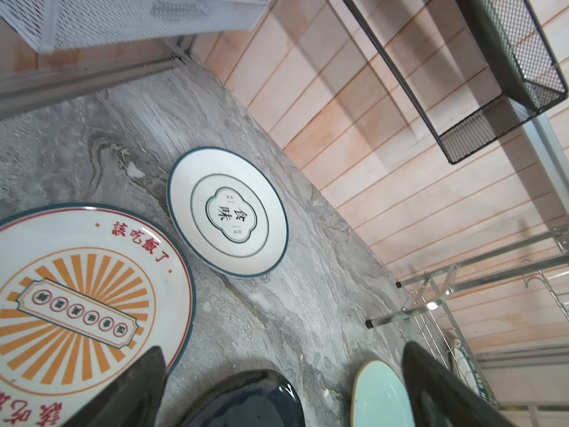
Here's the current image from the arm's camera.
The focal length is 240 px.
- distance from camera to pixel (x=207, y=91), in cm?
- 46.1 cm
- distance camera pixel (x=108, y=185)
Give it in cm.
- 27.0 cm
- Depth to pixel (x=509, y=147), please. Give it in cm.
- 45.7 cm
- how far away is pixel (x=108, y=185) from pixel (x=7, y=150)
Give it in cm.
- 8.1 cm
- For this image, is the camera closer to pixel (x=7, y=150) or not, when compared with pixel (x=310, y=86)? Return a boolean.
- True
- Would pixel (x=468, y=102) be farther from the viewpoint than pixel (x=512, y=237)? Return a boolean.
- False
